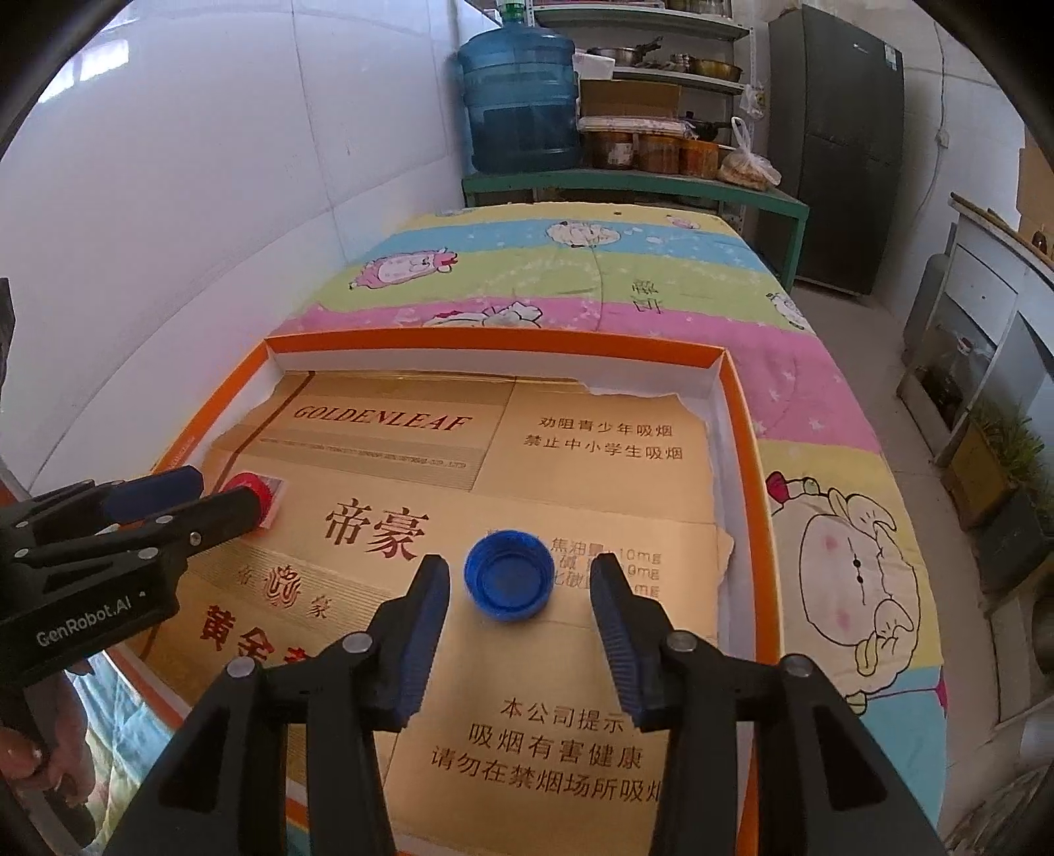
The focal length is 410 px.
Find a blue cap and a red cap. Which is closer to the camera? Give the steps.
Blue cap: pixel (510, 571), depth ≈ 14.0 cm
Red cap: pixel (269, 498), depth ≈ 17.0 cm
Comparison: 14.0 < 17.0
Closer to the camera: blue cap
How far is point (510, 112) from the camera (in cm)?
66.6
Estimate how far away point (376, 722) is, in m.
0.063
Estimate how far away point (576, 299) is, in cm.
29.4
